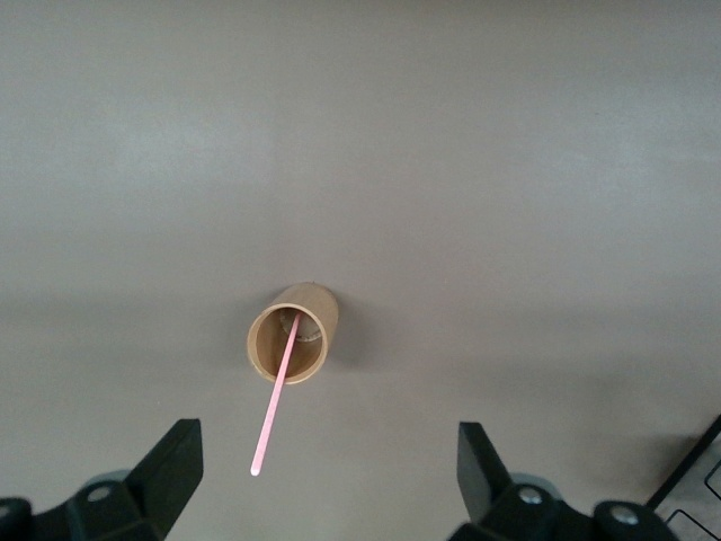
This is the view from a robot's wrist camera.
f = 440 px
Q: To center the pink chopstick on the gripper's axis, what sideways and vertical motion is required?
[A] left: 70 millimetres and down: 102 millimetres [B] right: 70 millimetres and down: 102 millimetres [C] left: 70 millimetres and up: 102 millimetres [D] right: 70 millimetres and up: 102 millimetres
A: [A] left: 70 millimetres and down: 102 millimetres
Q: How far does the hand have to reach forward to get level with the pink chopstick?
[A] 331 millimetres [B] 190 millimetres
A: [B] 190 millimetres
